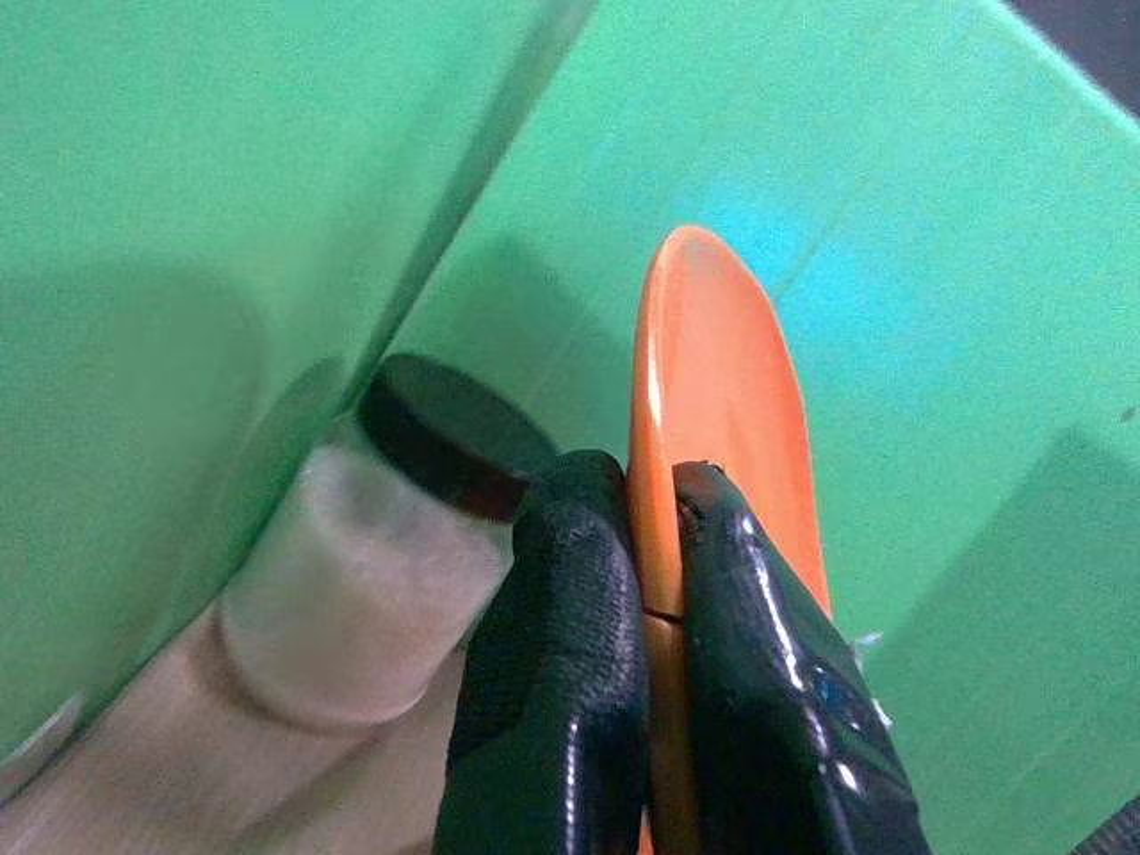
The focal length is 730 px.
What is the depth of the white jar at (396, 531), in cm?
33.6
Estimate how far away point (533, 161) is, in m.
0.358
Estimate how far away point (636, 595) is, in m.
0.066
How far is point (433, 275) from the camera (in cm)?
37.5
